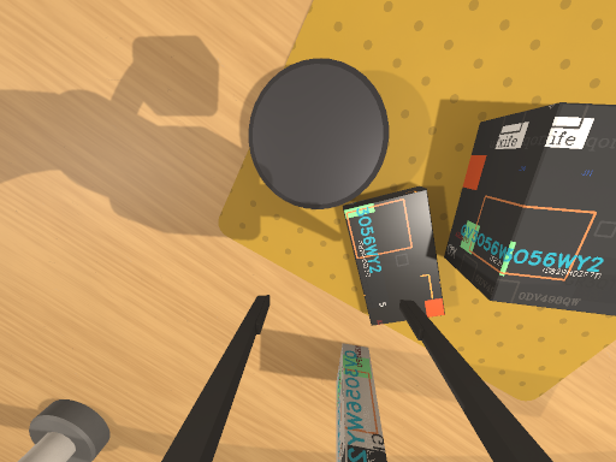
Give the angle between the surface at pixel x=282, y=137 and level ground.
About 0 deg.

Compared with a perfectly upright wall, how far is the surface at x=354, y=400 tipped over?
About 0 deg.

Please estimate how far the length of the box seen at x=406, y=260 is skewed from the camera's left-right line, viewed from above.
About 74 deg.

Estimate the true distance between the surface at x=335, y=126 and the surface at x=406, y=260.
About 10.6cm.

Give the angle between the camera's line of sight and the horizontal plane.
About 71 deg.

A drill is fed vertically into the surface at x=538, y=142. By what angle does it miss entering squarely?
About 90 deg.

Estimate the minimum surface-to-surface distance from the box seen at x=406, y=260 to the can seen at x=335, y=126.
About 0.6cm.

